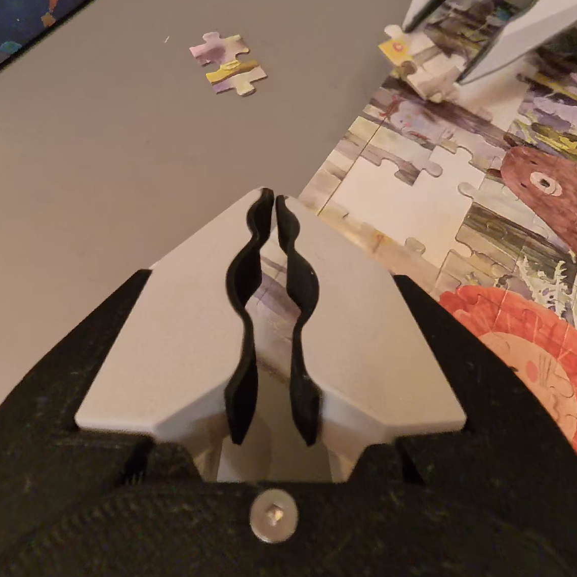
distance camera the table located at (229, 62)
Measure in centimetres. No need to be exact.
about 21 cm

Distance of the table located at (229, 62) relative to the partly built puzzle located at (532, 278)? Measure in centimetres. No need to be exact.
about 19 cm

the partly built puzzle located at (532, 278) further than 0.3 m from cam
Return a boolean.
false

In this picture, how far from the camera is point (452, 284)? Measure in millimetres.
about 194 mm

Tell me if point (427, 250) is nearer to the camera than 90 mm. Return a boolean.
false

